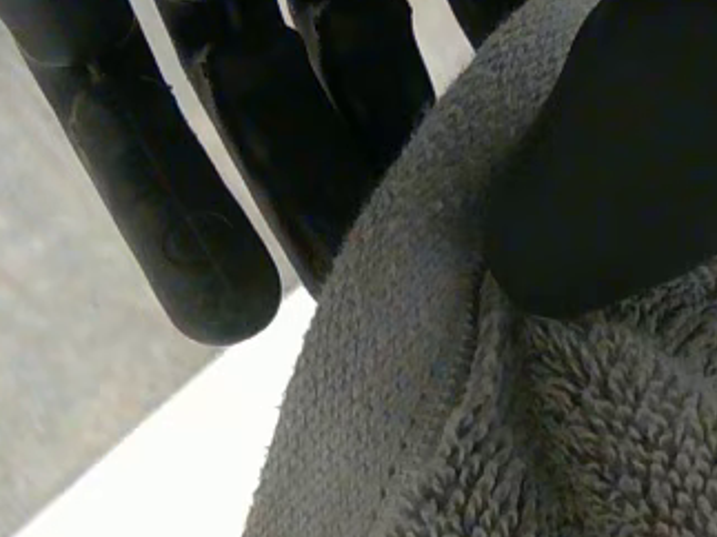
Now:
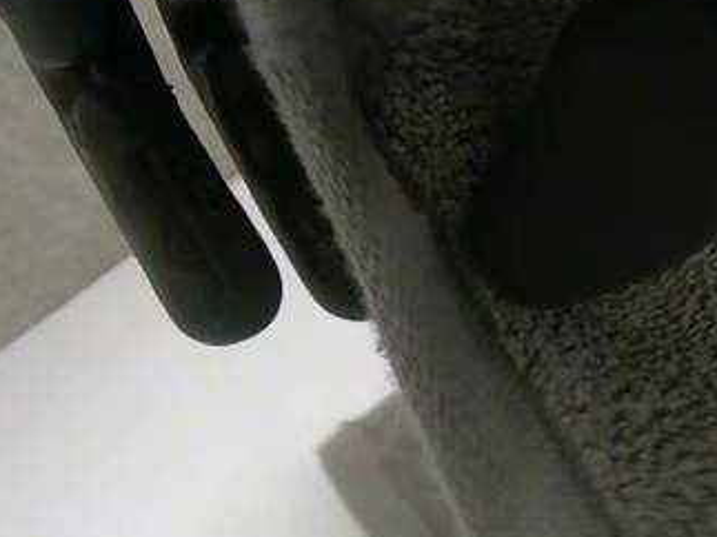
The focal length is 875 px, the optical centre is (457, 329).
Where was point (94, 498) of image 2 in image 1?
out of view
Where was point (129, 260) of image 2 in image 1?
out of view
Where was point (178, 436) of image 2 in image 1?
out of view
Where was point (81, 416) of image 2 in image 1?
out of view
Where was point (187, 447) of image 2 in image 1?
out of view
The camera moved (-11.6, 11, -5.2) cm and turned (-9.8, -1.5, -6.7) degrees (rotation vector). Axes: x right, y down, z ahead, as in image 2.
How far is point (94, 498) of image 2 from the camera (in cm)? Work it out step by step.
Same point in image 1: out of view, so can't triangulate
Depth ≈ 42.3 cm
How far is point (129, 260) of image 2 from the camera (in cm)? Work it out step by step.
Same point in image 1: out of view, so can't triangulate
Depth ≈ 64.6 cm
